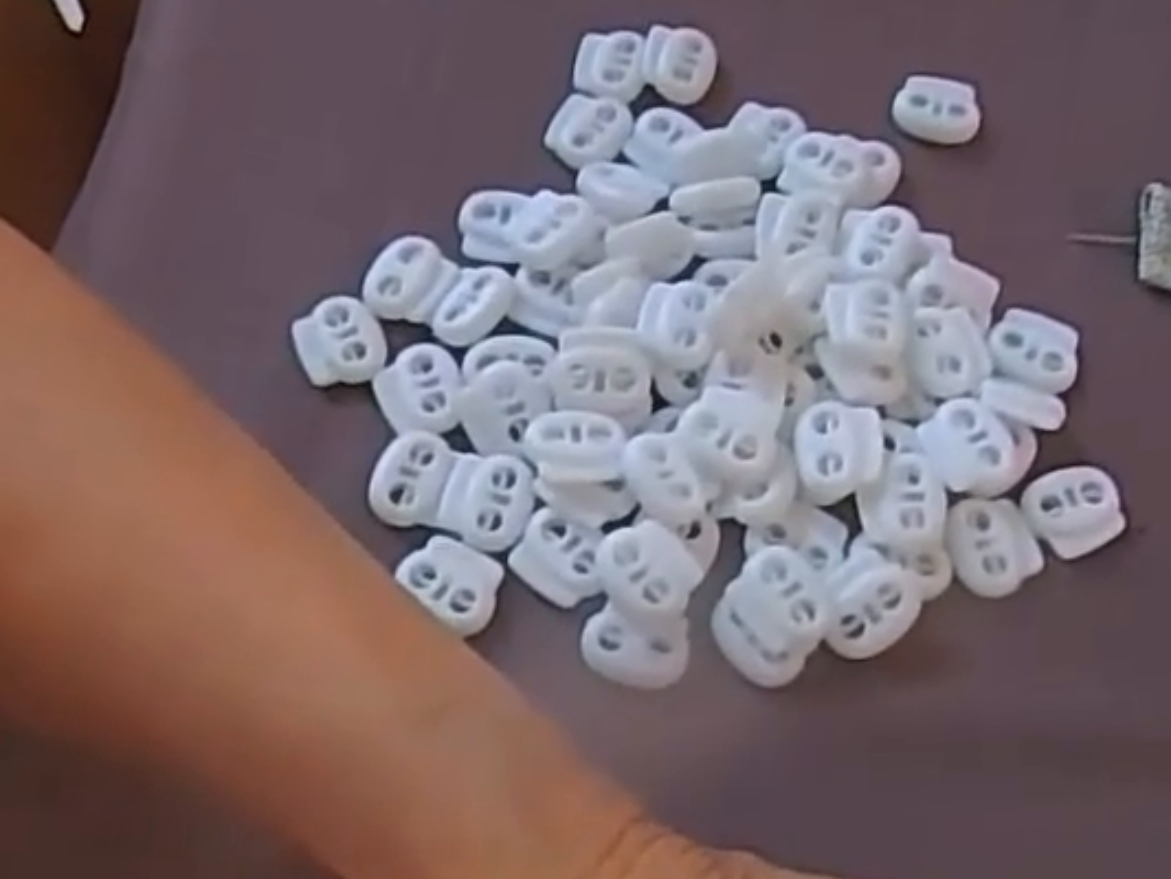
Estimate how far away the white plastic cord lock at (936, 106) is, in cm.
35.3
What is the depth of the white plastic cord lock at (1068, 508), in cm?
29.9
